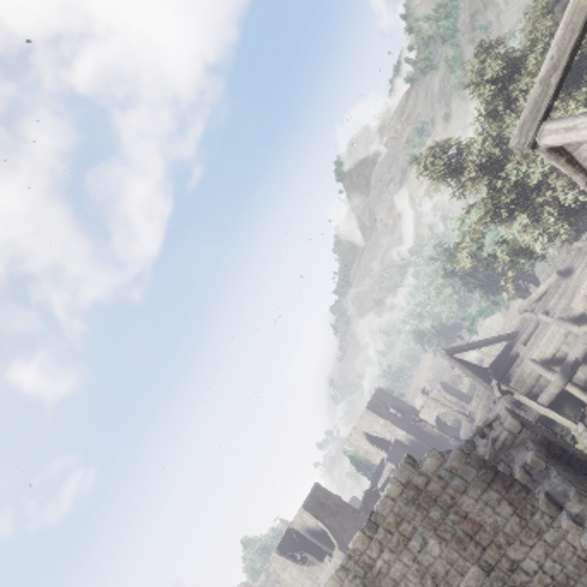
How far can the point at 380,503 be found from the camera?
624 inches

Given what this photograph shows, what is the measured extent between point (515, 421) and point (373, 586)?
247 inches

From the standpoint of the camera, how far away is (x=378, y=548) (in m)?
15.7

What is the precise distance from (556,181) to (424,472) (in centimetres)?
1264

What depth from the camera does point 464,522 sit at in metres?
15.2

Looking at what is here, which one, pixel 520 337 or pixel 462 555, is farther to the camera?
pixel 520 337

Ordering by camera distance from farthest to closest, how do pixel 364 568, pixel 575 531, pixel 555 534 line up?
pixel 364 568 > pixel 555 534 > pixel 575 531

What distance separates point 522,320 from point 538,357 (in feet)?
29.3

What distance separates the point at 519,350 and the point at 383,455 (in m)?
37.2

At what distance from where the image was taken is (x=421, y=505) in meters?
15.5

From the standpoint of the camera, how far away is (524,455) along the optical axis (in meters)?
14.1

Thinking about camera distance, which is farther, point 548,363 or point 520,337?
point 520,337

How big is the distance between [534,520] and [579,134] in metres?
10.0

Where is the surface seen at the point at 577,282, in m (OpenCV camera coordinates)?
(13.51, -0.37, 28.72)

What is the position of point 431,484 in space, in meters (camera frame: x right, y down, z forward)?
(3.72, 5.34, 15.40)

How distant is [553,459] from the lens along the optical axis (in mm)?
14160

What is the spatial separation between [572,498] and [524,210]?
1376 cm

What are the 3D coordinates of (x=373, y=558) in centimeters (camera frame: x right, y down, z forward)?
(224, 772, 1577)

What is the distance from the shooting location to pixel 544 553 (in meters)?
14.8

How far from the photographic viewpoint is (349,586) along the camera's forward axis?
1597 cm

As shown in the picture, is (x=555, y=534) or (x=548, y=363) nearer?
(x=555, y=534)

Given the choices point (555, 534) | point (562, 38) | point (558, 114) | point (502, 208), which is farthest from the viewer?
point (502, 208)

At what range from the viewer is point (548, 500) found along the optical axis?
12.5m
